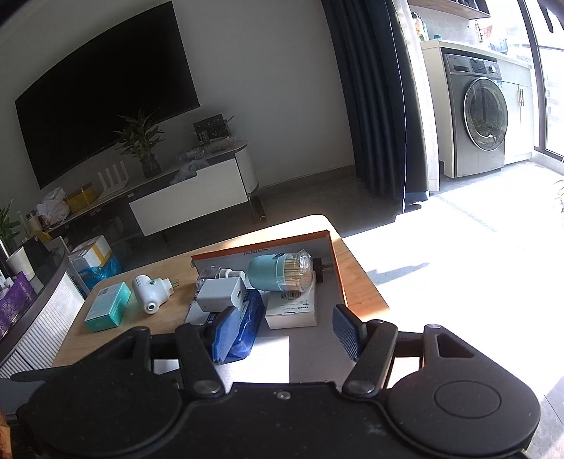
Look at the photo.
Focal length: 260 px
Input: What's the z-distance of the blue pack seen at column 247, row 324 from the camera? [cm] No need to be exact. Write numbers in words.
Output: twenty-eight centimetres
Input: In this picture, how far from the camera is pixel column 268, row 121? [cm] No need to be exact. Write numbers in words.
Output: one hundred forty-nine centimetres
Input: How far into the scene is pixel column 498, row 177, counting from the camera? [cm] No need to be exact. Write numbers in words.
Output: one hundred thirty-one centimetres
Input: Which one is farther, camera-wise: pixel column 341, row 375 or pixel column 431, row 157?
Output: pixel column 431, row 157
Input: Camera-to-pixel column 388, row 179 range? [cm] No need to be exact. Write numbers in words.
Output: one hundred twenty-nine centimetres
